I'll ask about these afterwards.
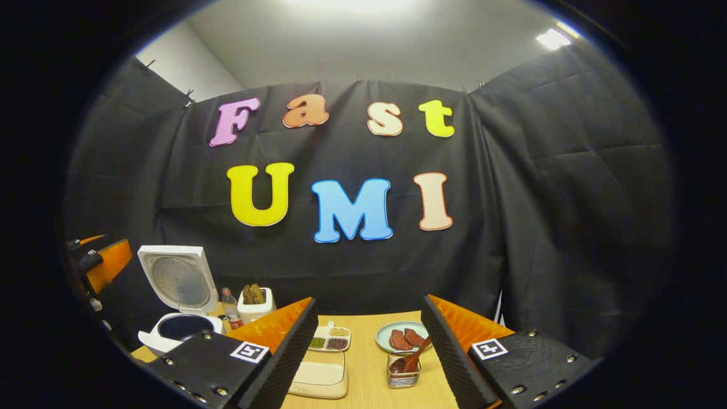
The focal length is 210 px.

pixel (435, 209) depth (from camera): 0.905 m
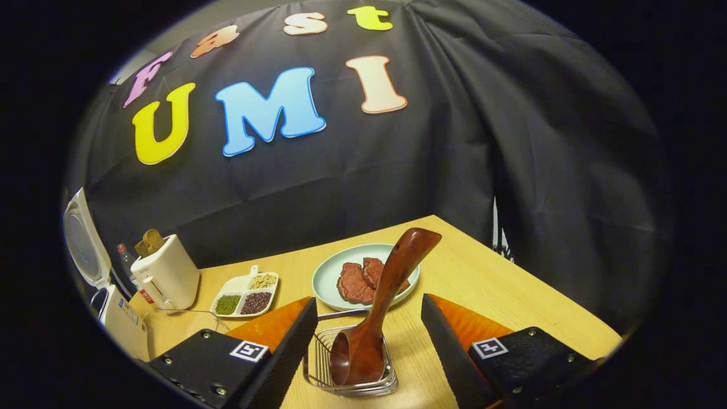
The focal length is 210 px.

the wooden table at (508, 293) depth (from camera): 0.231 m
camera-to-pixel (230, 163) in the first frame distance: 0.817 m
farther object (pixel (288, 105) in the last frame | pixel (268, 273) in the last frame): pixel (288, 105) in the last frame
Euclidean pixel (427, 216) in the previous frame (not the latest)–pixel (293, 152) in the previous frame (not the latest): 0.688 m
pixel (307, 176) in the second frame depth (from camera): 0.608 m
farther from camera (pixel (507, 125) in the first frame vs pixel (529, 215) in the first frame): pixel (507, 125) in the first frame
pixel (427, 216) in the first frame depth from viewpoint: 0.899 m
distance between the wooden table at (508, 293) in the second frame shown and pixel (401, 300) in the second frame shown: 0.171 m
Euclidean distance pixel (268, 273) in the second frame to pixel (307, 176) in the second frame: 0.341 m
